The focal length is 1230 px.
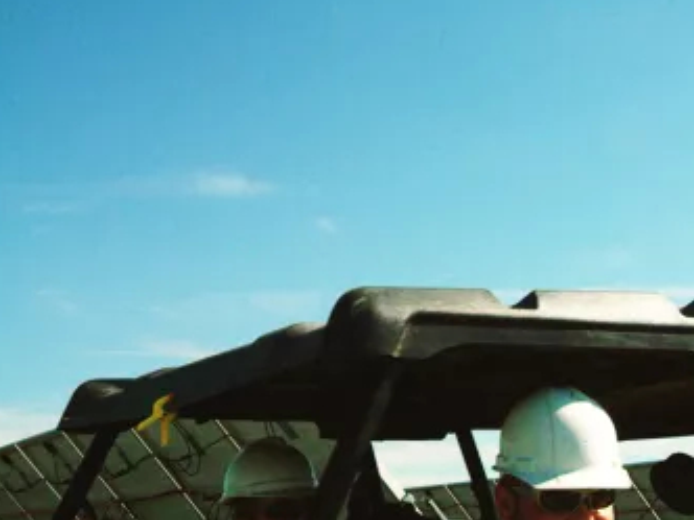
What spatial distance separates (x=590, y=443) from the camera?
264cm

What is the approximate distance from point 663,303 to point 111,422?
1.75 meters

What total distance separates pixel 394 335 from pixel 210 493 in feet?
24.4

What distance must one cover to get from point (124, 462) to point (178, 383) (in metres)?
7.92

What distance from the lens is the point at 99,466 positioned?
390 centimetres

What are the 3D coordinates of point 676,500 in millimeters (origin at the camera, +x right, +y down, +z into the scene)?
(789, 578, 2886)

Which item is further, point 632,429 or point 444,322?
point 632,429

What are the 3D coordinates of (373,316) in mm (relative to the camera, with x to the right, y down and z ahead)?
(54, 113, 2447)

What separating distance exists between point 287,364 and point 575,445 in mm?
659

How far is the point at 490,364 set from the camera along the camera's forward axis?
347 cm

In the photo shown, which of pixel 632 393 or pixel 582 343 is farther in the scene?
pixel 632 393

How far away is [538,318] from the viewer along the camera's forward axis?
2.59 meters

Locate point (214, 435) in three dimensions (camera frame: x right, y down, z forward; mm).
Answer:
(-1010, 1356, 9573)

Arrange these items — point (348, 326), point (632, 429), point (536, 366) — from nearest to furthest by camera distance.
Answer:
1. point (348, 326)
2. point (536, 366)
3. point (632, 429)

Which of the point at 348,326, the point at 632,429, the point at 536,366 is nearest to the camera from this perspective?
the point at 348,326

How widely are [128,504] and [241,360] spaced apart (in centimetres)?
869

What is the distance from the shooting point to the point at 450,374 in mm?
3722

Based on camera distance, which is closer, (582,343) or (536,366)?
(582,343)

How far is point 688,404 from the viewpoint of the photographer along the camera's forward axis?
4.17 metres

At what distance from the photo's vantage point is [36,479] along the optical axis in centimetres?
1342

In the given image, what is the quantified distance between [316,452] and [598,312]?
560 cm

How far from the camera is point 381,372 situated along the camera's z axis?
2.47 meters

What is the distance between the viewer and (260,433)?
10094 millimetres
